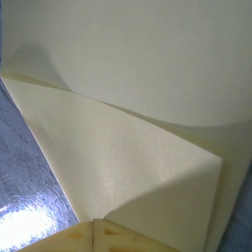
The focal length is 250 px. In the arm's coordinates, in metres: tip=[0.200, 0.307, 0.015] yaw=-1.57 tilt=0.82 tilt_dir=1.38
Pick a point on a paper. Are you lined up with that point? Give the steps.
Paper: at (141, 61)
Where the gripper would land if lowered straight down: (97, 230)
Error right in the image ≈ 0.018 m
Error up in the image ≈ 0.061 m
Image right, in the arm's axes = (cos(yaw), sin(yaw)) = (cos(-1.57), sin(-1.57)) = (0.001, -1.000)
Image up, in the arm's axes = (-sin(yaw), cos(yaw)) = (1.000, 0.001)
Move = error right × image right + error up × image up = 0.018 × (0.001, -1.000) + 0.061 × (1.000, 0.001) = (0.061, -0.018) m
Target = tip + move = (0.200, 0.307) + (0.061, -0.018) = (0.261, 0.289) m
Length of the move = √(0.061² + (-0.018)²) = 0.064 m
Lined up (within 0.02 m)? 0.064 ≥ 0.02, so no
